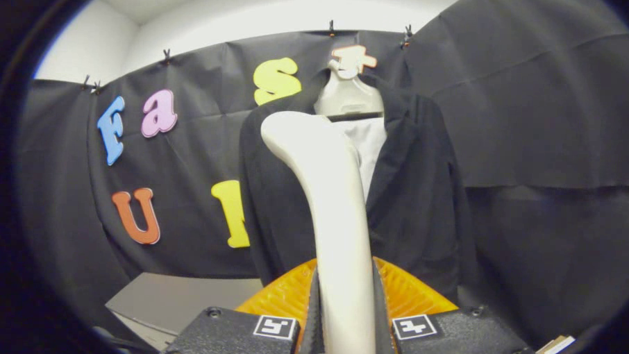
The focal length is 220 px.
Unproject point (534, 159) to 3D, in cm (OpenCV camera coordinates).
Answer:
(54.1, -4.5, 35.0)

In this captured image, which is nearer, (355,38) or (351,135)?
(351,135)

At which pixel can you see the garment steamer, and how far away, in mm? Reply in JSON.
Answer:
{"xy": [334, 209], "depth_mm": 118}

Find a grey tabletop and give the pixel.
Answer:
(178,302)

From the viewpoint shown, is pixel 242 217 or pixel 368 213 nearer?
pixel 368 213

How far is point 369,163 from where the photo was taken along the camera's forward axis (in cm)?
37.1

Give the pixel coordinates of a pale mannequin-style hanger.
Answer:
(348, 97)

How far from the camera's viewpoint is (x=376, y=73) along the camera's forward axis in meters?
0.876

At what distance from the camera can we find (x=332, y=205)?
0.118 meters

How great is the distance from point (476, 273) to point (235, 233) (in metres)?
0.827

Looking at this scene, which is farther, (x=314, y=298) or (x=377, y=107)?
(x=377, y=107)

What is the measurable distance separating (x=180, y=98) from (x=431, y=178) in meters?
0.952

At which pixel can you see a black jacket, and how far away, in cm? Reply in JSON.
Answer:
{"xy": [416, 195], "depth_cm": 36.8}

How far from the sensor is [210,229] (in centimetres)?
80.7

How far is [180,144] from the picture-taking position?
766mm

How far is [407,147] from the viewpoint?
0.361 meters

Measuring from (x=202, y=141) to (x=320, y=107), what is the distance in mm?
600

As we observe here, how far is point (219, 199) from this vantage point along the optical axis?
0.805m

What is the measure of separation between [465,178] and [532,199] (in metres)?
0.256

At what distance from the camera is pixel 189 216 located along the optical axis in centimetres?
79.1

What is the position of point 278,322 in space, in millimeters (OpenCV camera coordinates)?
(-17, 64, 67)
